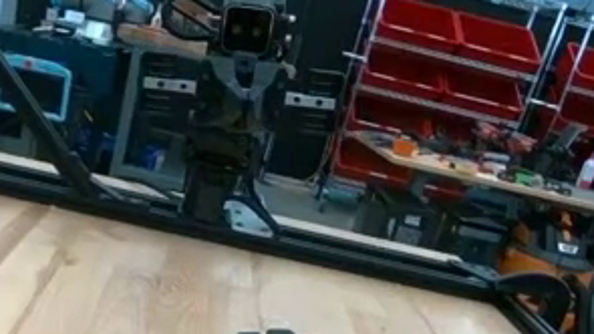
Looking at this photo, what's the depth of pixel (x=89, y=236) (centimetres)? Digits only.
65.6
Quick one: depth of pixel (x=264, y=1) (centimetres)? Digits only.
59.5
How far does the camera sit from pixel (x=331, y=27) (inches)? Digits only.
191.3
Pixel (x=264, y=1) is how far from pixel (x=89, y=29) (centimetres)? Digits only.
234.2
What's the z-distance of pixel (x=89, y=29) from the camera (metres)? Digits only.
2.734
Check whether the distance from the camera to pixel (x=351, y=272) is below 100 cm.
yes
